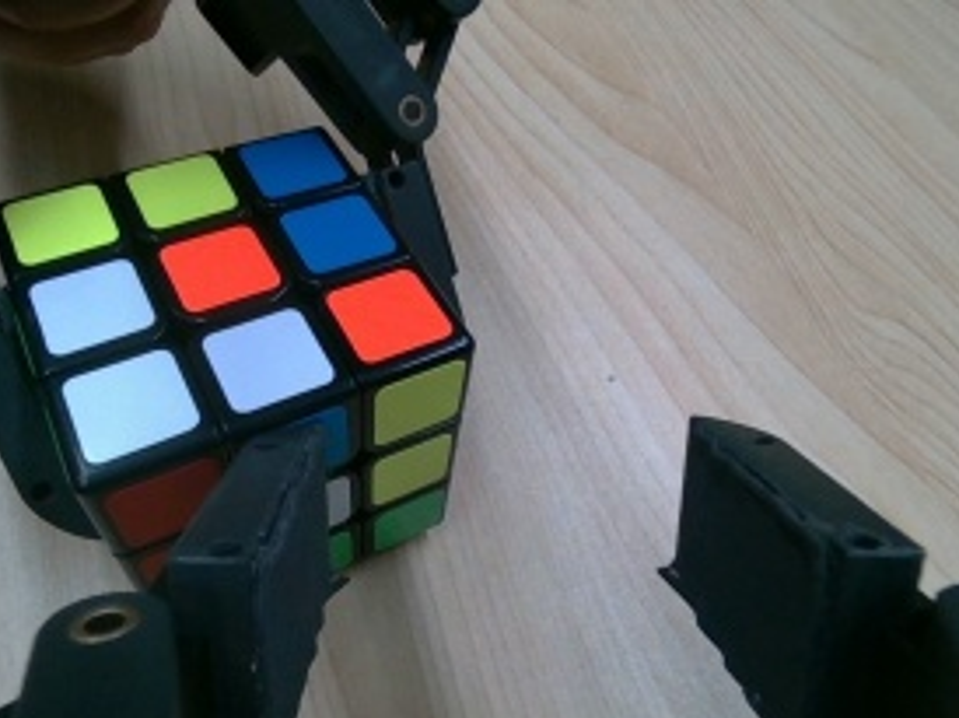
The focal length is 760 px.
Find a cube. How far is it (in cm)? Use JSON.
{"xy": [225, 330], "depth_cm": 9.0}
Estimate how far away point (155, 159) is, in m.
0.199
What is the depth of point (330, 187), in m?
0.109
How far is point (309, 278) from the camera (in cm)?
9.4
